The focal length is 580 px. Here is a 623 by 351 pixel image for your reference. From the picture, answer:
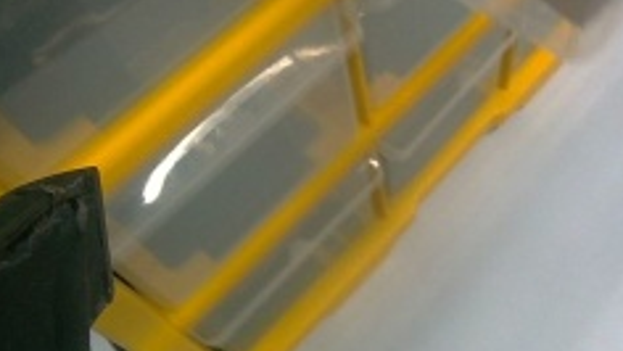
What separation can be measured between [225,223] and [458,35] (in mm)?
144

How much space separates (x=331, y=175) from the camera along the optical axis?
10.07 inches

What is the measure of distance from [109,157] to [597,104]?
0.338 m

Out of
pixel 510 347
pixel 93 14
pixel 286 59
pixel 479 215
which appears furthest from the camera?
pixel 479 215

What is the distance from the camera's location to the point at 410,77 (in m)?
0.264

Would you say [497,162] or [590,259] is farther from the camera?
[497,162]

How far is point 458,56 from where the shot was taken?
0.910ft

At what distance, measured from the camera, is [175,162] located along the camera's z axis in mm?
170

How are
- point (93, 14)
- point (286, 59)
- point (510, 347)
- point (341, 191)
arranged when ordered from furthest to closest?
point (510, 347), point (341, 191), point (286, 59), point (93, 14)

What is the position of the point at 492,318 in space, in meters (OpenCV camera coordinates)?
(0.104, 0.082, 0.324)

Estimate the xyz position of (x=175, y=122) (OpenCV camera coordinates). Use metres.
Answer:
(-0.039, -0.015, 0.166)

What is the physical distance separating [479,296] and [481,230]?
0.139 feet

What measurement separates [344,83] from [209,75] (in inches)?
2.93

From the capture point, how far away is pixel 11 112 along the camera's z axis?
0.138m

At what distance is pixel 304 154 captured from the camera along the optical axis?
0.236m

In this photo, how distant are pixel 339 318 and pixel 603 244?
16.3 centimetres

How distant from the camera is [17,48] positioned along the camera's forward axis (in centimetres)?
13.2

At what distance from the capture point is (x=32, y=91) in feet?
0.458

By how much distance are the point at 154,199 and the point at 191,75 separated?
37mm

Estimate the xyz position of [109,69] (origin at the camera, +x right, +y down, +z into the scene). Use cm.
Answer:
(-5.2, -2.7, 15.1)

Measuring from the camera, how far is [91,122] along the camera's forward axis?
15.5 cm

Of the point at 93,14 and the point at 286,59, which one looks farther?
the point at 286,59

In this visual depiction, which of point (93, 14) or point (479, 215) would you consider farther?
point (479, 215)
